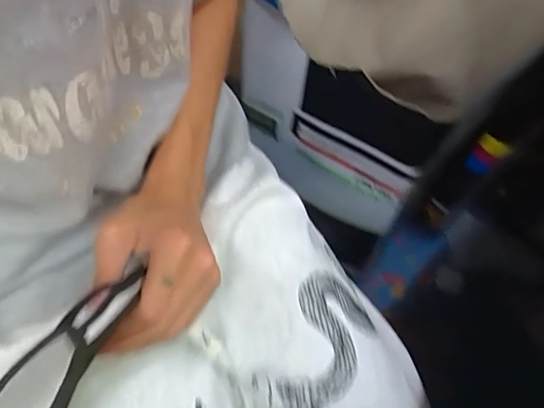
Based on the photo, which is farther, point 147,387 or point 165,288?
point 147,387

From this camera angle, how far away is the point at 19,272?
339 mm

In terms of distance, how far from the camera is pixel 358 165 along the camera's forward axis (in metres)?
0.597

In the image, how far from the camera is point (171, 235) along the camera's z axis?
0.904ft

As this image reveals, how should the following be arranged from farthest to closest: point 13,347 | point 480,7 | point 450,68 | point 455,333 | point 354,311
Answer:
1. point 455,333
2. point 450,68
3. point 480,7
4. point 354,311
5. point 13,347

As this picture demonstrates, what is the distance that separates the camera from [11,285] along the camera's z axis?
0.342 metres

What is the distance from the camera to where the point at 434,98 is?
2.450 feet

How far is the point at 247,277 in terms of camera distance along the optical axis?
15.35 inches

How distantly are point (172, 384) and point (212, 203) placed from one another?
153 mm

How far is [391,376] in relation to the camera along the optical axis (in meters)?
0.377

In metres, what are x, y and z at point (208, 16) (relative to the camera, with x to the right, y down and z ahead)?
(-0.055, -0.160, 0.380)

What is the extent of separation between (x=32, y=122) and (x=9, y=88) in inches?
0.92

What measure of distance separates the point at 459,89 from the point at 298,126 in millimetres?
272

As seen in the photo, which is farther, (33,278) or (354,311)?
(354,311)

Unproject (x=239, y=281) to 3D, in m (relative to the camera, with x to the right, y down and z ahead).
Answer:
(-0.029, 0.069, 0.392)

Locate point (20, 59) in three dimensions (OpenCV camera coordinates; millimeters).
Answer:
(-142, -82, 244)

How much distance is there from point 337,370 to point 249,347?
0.077 m

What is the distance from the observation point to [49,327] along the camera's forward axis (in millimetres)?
340

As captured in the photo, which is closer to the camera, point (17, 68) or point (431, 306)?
point (17, 68)

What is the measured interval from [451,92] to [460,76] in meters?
0.031

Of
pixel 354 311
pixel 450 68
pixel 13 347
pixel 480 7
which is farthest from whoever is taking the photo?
pixel 450 68

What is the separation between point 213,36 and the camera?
38.4cm

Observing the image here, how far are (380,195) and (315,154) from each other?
10.9 centimetres
